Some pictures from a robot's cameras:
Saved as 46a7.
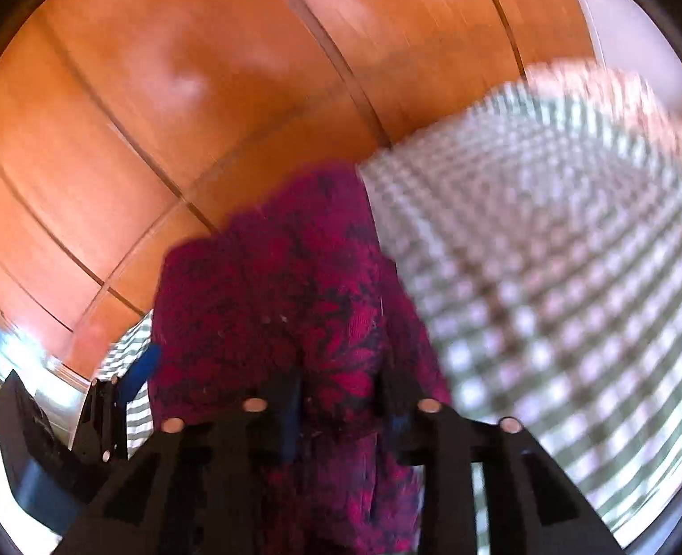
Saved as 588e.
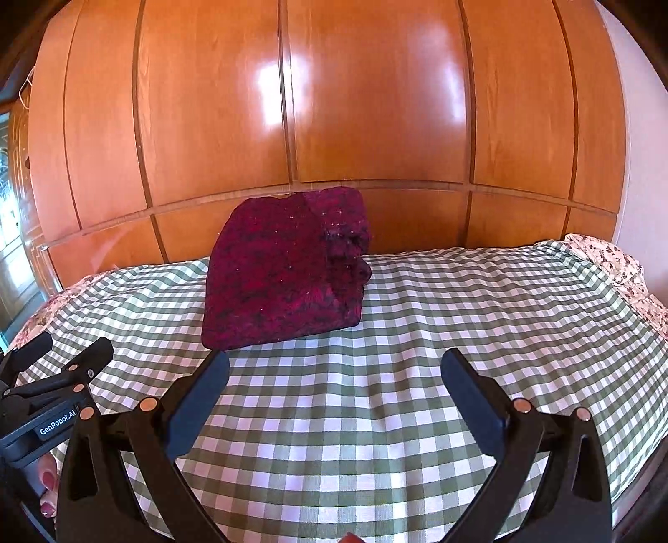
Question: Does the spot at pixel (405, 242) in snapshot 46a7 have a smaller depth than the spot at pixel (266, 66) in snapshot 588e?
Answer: Yes.

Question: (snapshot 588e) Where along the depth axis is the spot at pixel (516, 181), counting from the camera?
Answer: About 0.506m.

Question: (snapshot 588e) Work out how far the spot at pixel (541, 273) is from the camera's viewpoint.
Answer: About 0.430m.

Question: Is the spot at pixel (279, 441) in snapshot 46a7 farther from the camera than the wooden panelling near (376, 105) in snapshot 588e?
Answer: No.

